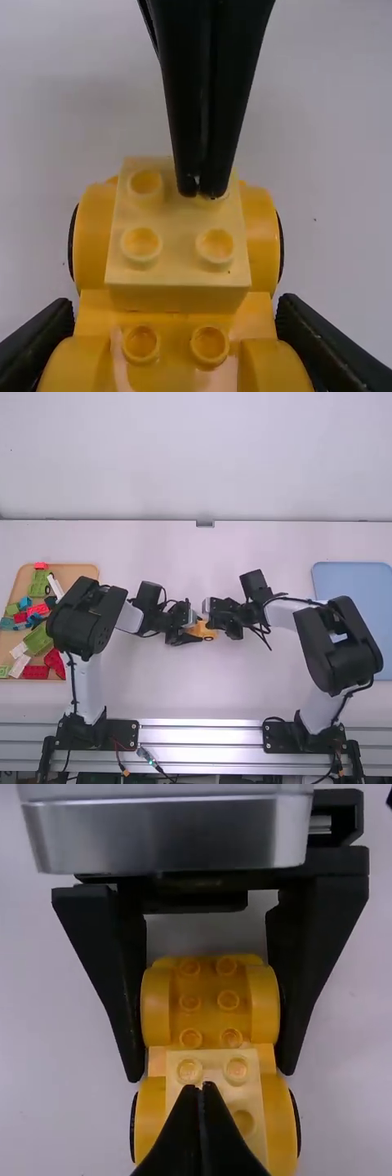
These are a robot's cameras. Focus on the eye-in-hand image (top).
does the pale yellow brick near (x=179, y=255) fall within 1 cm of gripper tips no
